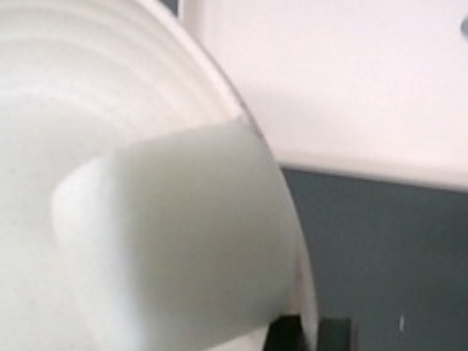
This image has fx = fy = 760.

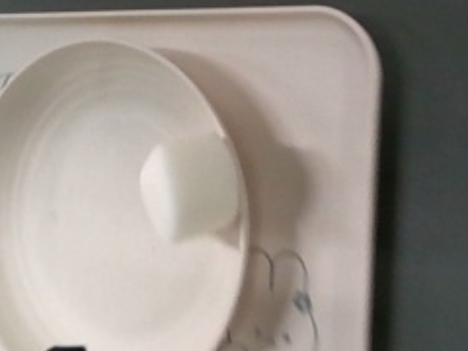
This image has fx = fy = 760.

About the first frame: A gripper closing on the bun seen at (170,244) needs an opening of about 0.044 m.
